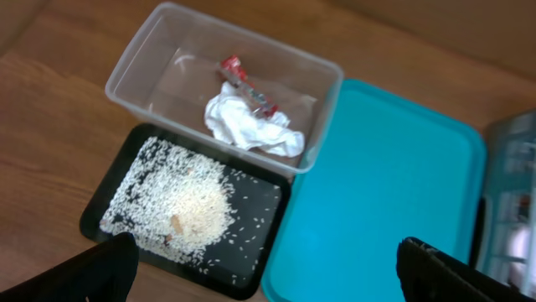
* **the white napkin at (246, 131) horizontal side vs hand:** left
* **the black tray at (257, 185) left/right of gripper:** left
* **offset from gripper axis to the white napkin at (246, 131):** left 0.036 m, then down 0.088 m
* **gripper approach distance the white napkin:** 0.330 m
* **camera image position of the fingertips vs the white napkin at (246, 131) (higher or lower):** lower
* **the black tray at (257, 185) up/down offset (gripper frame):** down 0.179 m
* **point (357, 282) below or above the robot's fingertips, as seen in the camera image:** below
